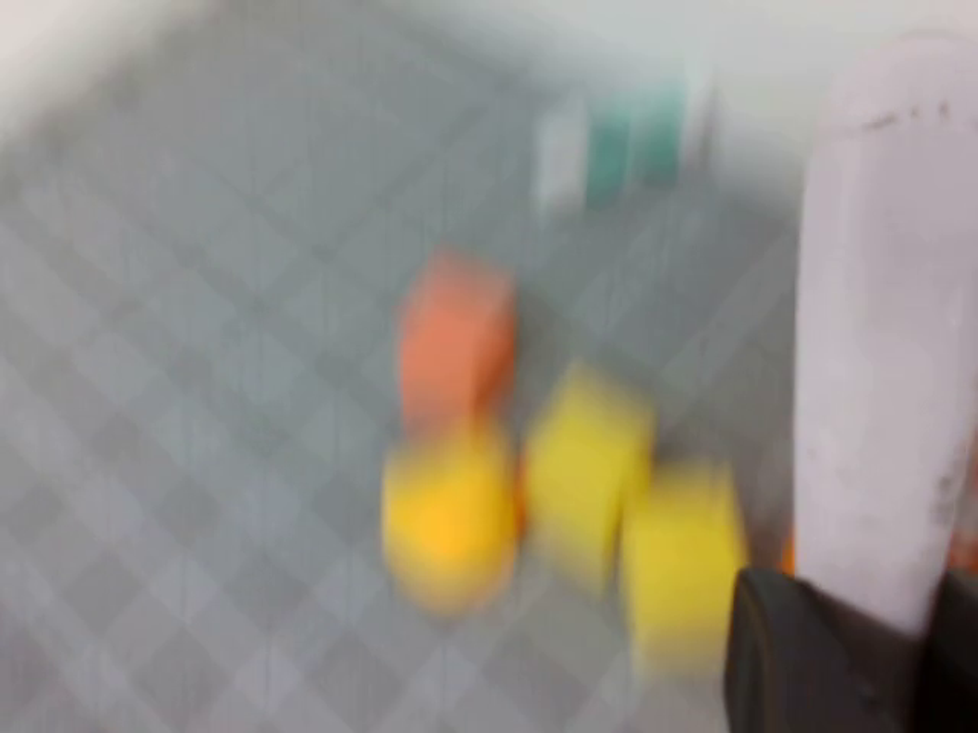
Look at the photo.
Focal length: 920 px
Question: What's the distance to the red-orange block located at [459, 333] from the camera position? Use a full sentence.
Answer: Looking through the camera, the red-orange block located at [459, 333] is about 17.0 inches away.

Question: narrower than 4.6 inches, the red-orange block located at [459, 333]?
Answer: yes

